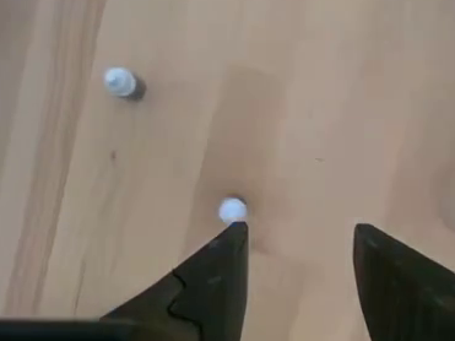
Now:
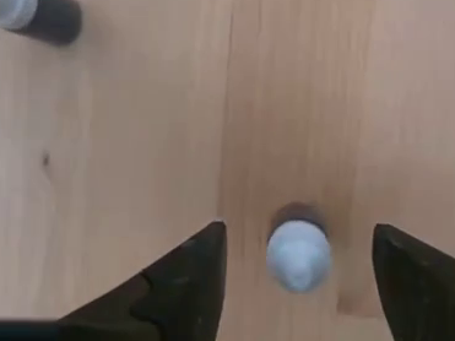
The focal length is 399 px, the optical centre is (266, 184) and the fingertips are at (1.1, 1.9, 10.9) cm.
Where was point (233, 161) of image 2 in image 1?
[207, 167]
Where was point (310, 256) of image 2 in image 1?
[239, 217]
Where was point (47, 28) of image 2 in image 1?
[132, 96]
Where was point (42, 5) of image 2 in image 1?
[136, 89]
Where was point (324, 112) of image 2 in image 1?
[253, 152]
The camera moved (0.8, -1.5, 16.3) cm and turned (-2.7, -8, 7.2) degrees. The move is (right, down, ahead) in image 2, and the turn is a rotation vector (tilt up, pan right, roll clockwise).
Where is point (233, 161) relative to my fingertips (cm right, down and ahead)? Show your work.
Match in image 1: (207, 167)
Lens distortion: small
With the camera's turn undone = (207, 167) rotated by (2.7, 8, -7.2) degrees = (260, 152)
Parallax in x = 260 - 233 = 27 px
Pixels from centre = 260 - 266 = -6 px
Depth = (focal length * move right - pixels from centre * move ahead) / parallax = (399 * 0.8 - (-6) * 16.3) / 27 = (319.2 - (-97.8)) / 27 = 417 / 27 = 15.4 cm
Right of the camera = (x - centre x) * depth / focal length = (233 - 266) * 15.4 / 399 = -1.3 cm
Down from the camera = (y - centre y) * depth / focal length = (161 - 184) * 15.4 / 399 = -0.9 cm
Offset = (right, down, depth) - fingertips = (-1.3, -0.9, 15.4) - (1.1, 1.9, 10.9) = (-2.4, -2.8, 4.5) cm
If I closed now, would that point be between the fingertips? no
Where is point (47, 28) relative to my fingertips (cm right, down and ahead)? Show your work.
Match in image 1: (132, 96)
Lens distortion: small
With the camera's turn undone = (132, 96) rotated by (2.7, 8, -7.2) degrees = (180, 93)
Parallax in x = 180 - 47 = 133 px
Pixels from centre = 180 - 266 = -86 px
Depth = (focal length * move right - pixels from centre * move ahead) / parallax = (399 * 0.8 - (-86) * 16.3) / 133 = (319.2 - (-1401.8)) / 133 = 1721 / 133 = 12.9 cm
Right of the camera = (x - centre x) * depth / focal length = (47 - 266) * 12.9 / 399 = -7.1 cm
Down from the camera = (y - centre y) * depth / focal length = (28 - 184) * 12.9 / 399 = -5.0 cm
Offset = (right, down, depth) - fingertips = (-7.1, -5.0, 12.9) - (1.1, 1.9, 10.9) = (-8.2, -6.9, 2.0) cm
If I closed now, would that point be between the fingertips? no
